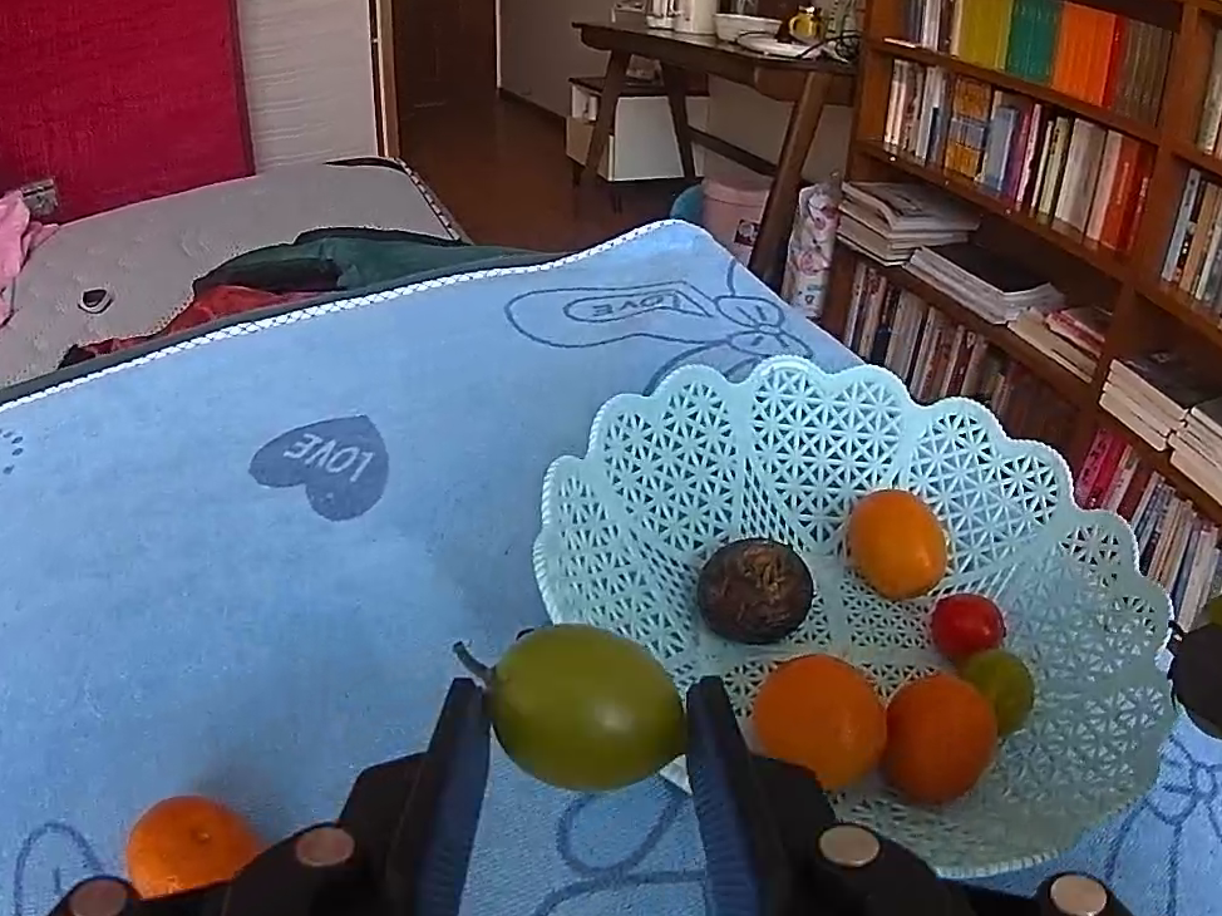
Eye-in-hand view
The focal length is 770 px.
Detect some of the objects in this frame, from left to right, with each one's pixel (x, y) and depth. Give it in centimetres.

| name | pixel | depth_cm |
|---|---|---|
| orange fruit | [182, 843] | 17.0 |
| light blue plastic basket | [701, 461] | 29.3 |
| dark brown round fruit | [753, 591] | 24.7 |
| wooden desk | [809, 85] | 149.1 |
| orange fruit | [819, 714] | 20.3 |
| orange fruit | [896, 543] | 26.4 |
| orange fruit | [942, 734] | 19.3 |
| red tomato | [961, 626] | 24.4 |

